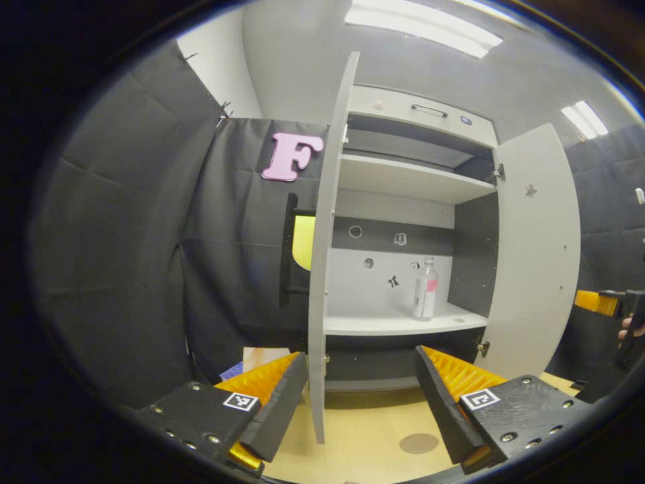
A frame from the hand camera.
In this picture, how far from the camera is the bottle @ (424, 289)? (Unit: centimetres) 53.1
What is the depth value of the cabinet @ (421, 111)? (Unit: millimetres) 491
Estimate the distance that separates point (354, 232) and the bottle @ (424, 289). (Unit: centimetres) 35.7
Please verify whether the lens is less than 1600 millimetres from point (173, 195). yes
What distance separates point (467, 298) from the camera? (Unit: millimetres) 613
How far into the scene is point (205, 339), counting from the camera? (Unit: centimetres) 101.6
